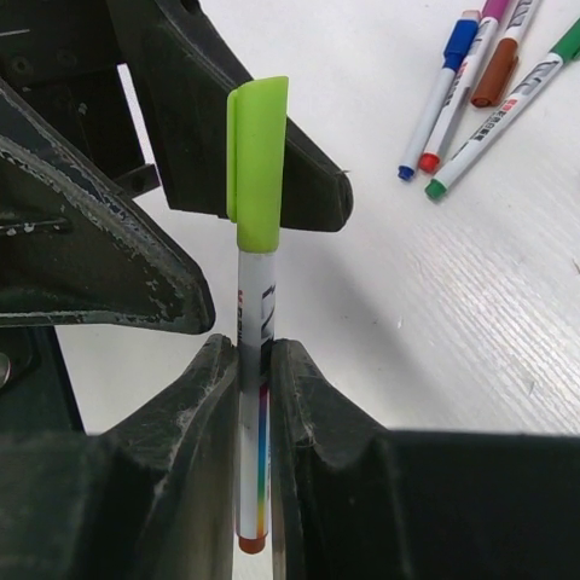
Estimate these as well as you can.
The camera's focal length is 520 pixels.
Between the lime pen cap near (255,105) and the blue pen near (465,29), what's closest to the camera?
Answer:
lime pen cap
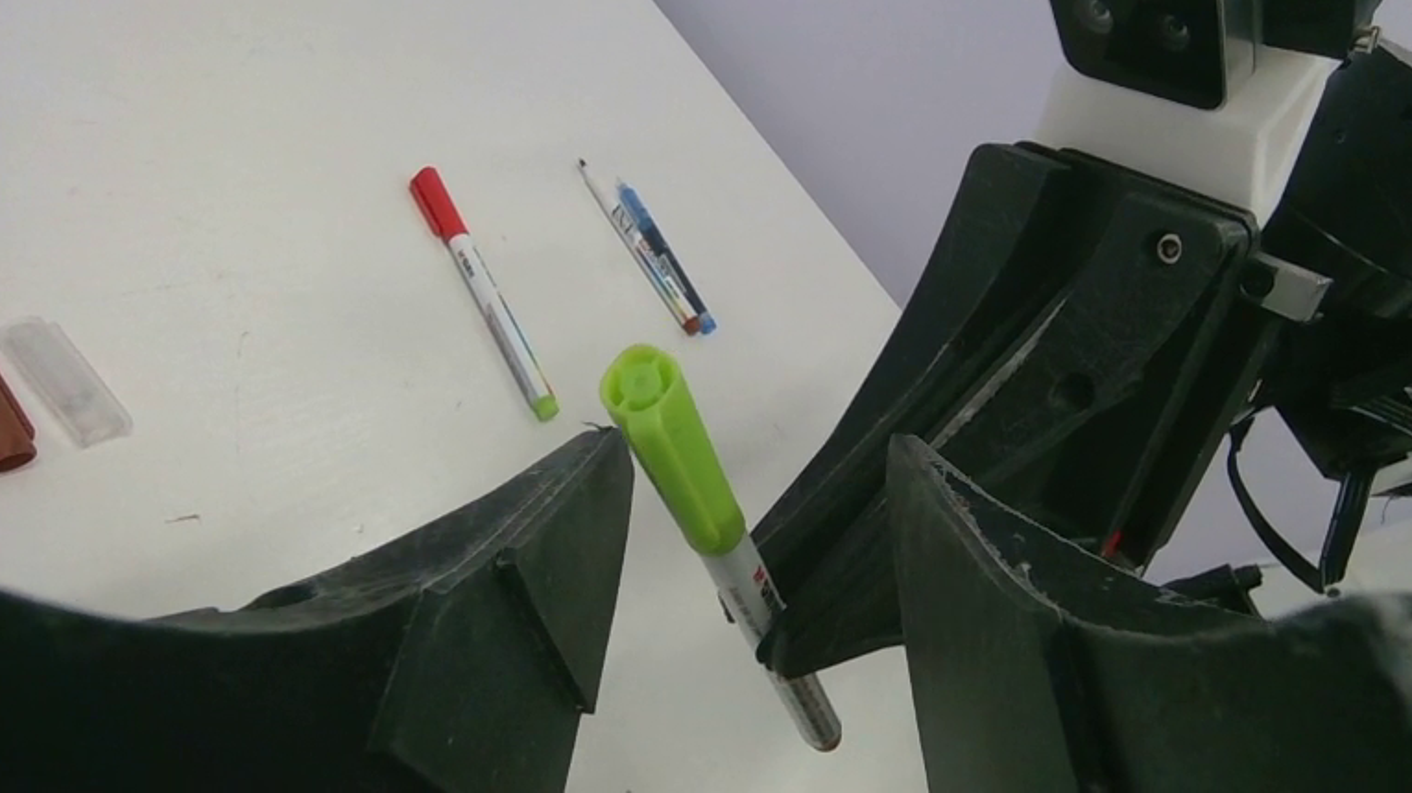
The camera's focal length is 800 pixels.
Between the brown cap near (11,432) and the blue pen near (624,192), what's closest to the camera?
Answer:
brown cap
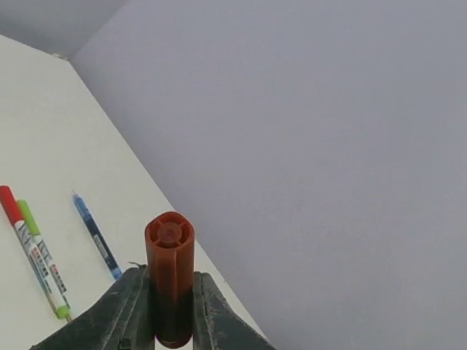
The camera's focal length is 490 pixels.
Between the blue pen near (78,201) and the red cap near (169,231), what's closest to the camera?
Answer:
red cap
